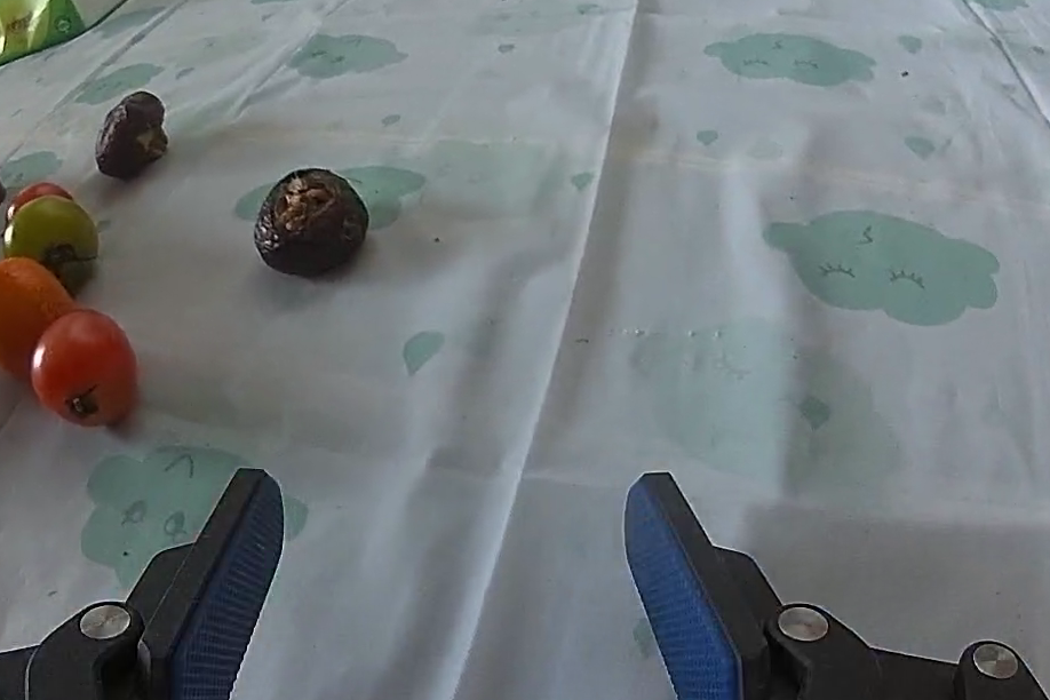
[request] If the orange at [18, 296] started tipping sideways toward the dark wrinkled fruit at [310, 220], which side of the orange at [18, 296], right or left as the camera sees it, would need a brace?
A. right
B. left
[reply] A
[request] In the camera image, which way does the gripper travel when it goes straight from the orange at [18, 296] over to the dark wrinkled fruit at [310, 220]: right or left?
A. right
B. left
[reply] A
